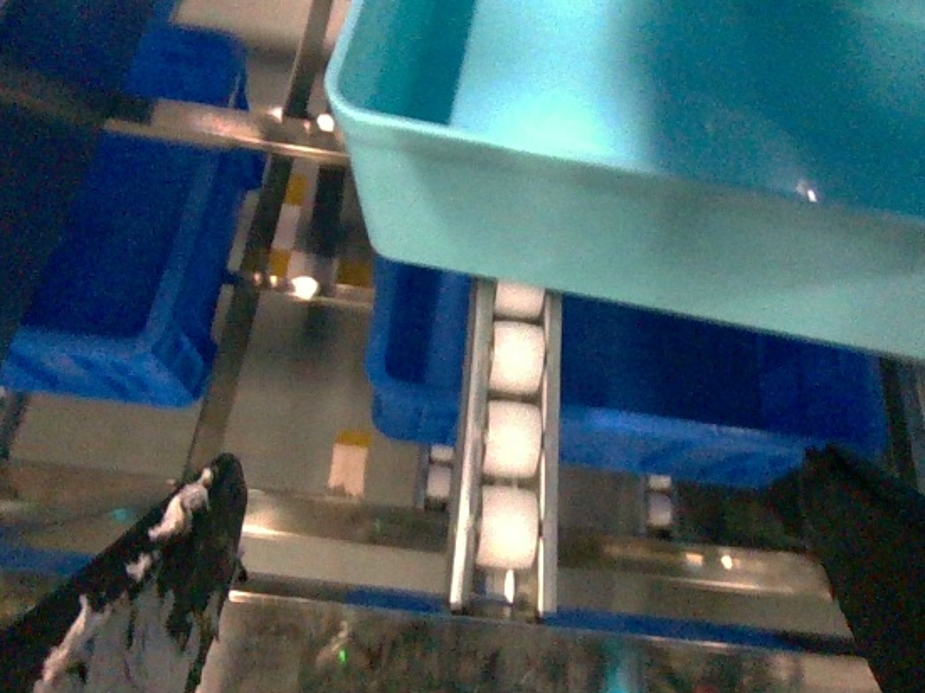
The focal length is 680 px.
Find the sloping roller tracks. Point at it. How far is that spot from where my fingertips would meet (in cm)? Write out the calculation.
Where the fingertips would meet: pixel (525, 475), depth ≈ 10.0 cm
Sloping roller tracks: pixel (510, 470), depth ≈ 27.0 cm
Forward = object depth - fingertip depth = 27.0 - 10.0 = 17.0 cm
Right of the fingertips ≈ 0.9 cm
Down from the fingertips ≈ 3.6 cm
Straight-line distance = sqrt(forward^2 + right^2 + down^2) = sqrt(17.0^2 + 0.9^2 + 3.6^2) = 17.4 cm
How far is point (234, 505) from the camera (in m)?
0.094
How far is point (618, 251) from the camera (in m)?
0.241
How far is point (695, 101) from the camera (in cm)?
35.3
